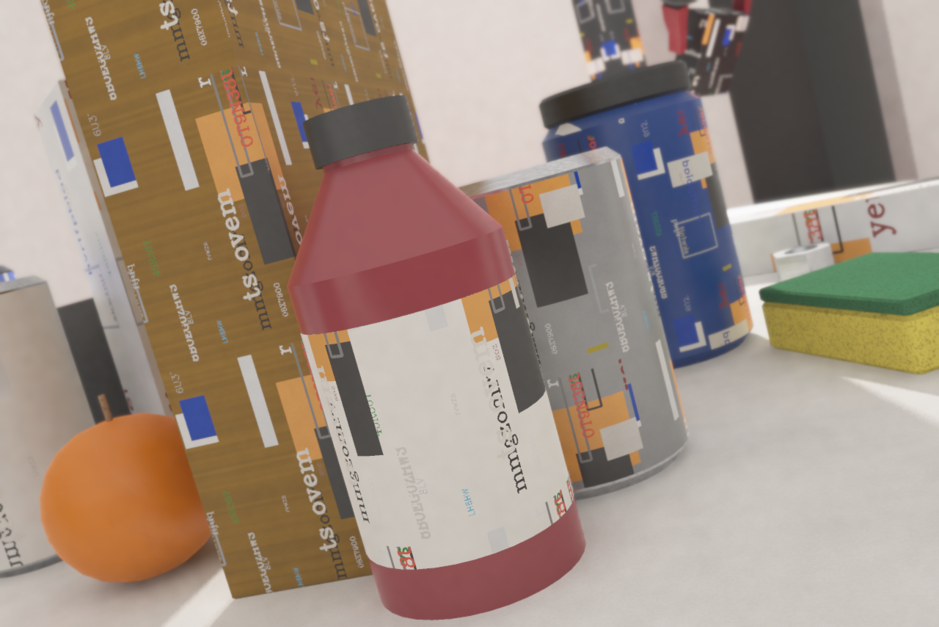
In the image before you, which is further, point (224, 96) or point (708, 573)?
point (224, 96)

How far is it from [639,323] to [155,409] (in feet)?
0.76

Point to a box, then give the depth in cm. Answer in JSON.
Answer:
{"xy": [712, 48], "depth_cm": 92.2}

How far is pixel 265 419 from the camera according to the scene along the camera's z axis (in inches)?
11.49

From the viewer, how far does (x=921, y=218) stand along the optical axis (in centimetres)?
56.1

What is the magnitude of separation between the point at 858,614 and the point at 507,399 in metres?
0.10

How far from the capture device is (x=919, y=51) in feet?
9.84

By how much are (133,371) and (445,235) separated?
249 mm

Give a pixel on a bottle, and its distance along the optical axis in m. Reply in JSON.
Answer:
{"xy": [428, 376], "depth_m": 0.240}

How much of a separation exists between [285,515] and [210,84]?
134 millimetres

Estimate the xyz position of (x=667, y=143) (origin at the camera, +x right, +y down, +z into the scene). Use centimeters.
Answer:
(9.0, -7.8, 42.7)

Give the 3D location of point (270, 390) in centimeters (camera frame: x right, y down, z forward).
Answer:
(-6.2, 2.4, 29.0)

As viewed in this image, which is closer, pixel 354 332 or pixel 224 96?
pixel 354 332

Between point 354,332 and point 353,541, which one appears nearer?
point 354,332

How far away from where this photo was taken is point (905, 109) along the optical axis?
3055 millimetres

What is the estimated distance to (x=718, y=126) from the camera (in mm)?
3319

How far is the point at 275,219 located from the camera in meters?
0.28

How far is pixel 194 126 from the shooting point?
0.913 feet

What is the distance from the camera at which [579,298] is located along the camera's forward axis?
298 mm
